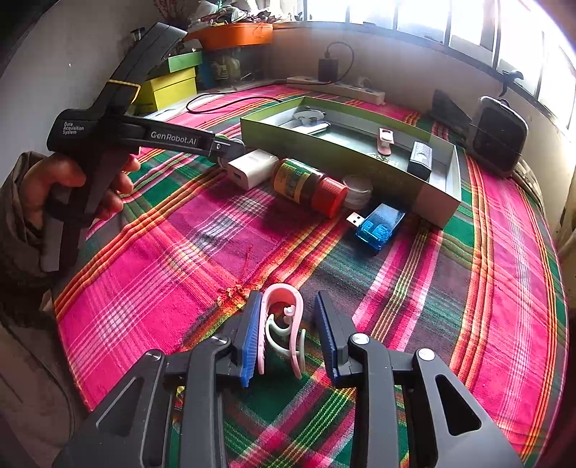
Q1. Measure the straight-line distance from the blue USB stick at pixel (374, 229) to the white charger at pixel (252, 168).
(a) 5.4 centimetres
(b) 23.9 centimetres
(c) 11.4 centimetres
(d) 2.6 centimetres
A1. c

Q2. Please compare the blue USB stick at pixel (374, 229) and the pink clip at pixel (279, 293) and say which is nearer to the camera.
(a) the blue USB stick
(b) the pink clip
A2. b

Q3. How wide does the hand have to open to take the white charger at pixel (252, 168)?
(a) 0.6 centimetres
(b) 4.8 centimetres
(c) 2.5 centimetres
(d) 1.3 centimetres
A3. b

